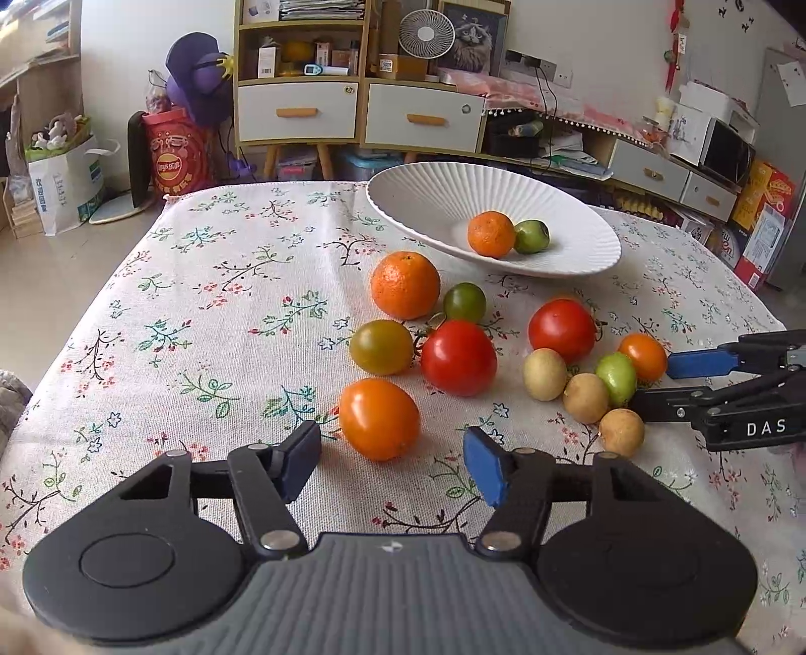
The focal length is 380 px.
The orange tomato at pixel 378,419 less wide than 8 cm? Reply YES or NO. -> YES
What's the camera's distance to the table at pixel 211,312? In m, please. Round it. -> 0.21 m
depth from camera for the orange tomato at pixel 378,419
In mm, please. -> 144 mm
